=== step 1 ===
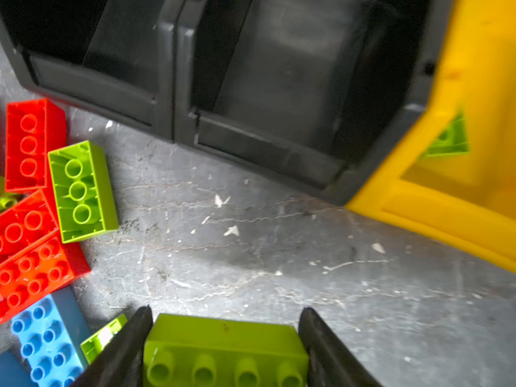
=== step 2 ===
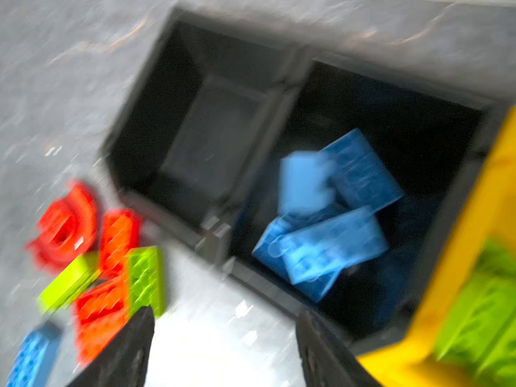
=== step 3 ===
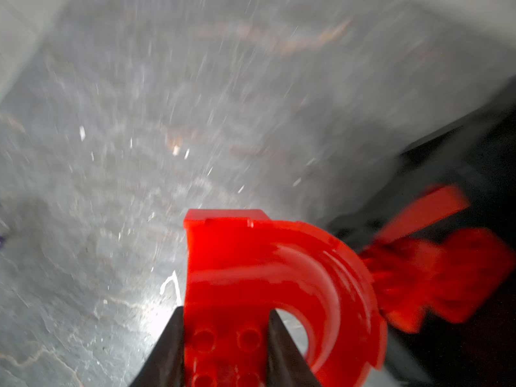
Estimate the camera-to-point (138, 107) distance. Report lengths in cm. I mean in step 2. 17.5 cm.
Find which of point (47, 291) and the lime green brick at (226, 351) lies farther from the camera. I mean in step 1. Point (47, 291) sits farther back.
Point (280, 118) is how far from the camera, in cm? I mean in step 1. 17.8 cm.
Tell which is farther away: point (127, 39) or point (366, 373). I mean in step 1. Looks like point (127, 39).
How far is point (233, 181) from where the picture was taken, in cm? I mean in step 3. 23.3 cm from the camera.
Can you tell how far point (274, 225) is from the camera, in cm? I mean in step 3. Depth: 8.6 cm.
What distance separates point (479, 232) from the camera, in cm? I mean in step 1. It's 14.7 cm away.
